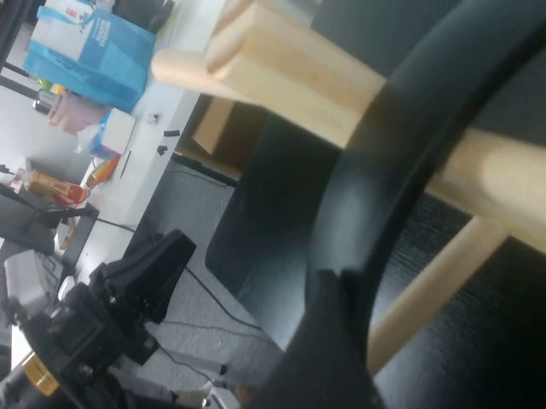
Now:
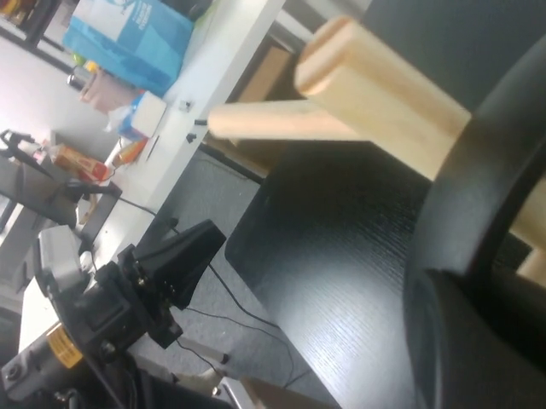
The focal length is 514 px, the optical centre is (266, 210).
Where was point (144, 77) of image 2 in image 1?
[110, 93]
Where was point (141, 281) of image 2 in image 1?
[112, 299]
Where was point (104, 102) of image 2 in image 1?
[72, 123]
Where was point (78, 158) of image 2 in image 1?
[52, 182]
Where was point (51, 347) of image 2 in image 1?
[28, 376]
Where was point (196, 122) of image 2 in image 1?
[166, 133]
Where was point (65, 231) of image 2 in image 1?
[30, 256]
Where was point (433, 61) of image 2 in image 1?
[390, 49]
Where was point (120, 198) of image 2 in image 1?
[98, 218]
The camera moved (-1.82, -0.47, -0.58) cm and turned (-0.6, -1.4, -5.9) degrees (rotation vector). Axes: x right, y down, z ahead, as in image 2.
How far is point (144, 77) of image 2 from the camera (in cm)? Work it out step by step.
Match in image 1: (110, 93)
Lens distortion: small
Without the rotation = (110, 93) rotated by (0.6, 1.4, 5.9) degrees = (136, 73)
Disparity in x = 136 − 144 = -8 px, too small to triangulate
Depth by eye ≈ 129.6 cm
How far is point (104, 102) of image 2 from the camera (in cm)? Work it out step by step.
Match in image 1: (72, 123)
Lens distortion: small
Without the rotation = (72, 123) rotated by (0.6, 1.4, 5.9) degrees = (96, 100)
Disparity in x = 96 − 104 = -8 px, too small to triangulate
Depth by eye ≈ 129.0 cm
